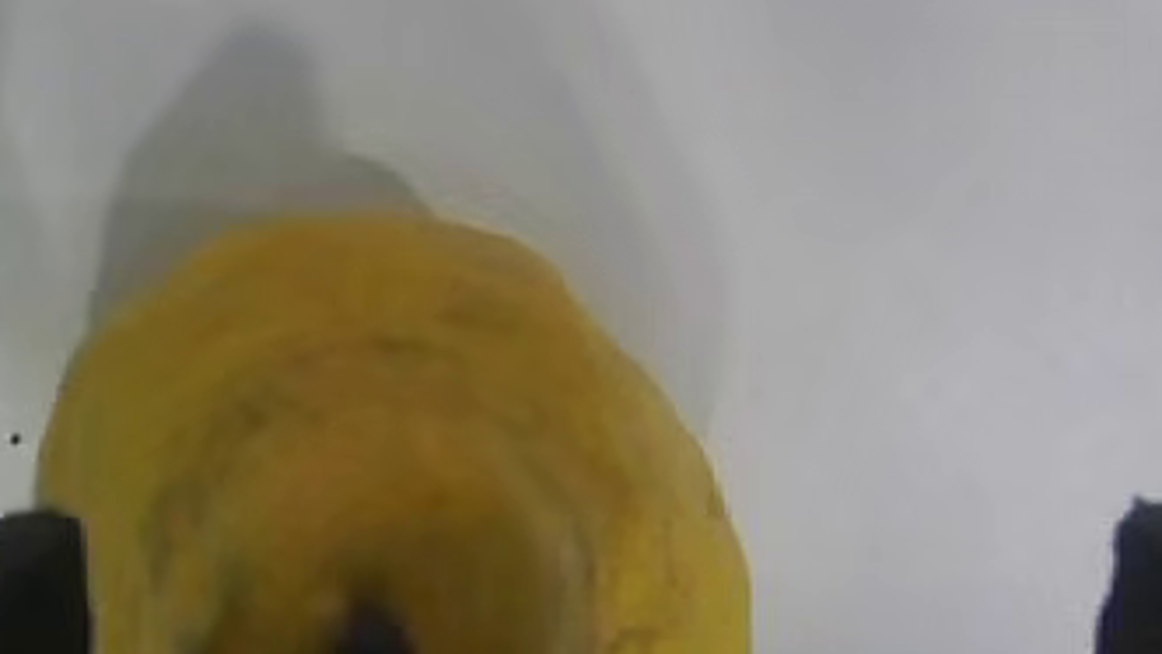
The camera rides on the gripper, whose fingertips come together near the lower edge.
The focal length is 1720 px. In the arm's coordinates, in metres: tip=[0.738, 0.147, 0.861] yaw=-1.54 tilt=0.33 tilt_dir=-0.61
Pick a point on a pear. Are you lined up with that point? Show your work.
Pear: at (393, 606)
Where the gripper would land: (580, 606)
Error right in the picture ~ -0.015 m
Error up in the picture ~ 0.003 m
Picture right, in the arm's axes = (cos(yaw), sin(yaw)) = (cos(-1.54), sin(-1.54)) = (0.031, -1.000)
Picture up, in the arm's axes = (-sin(yaw), cos(yaw)) = (1.000, 0.031)
Move = error right * picture right + error up * picture up = -0.015 * (0.031, -1.000) + 0.003 * (1.000, 0.031) = (0.003, 0.015) m
Goal = tip + move = (0.738, 0.147) + (0.003, 0.015) = (0.741, 0.162) m
Length of the move = sqrt(0.003**2 + 0.015**2) = 0.015 m
Lined up (within 0.02 m)? 0.015 < 0.02, so yes
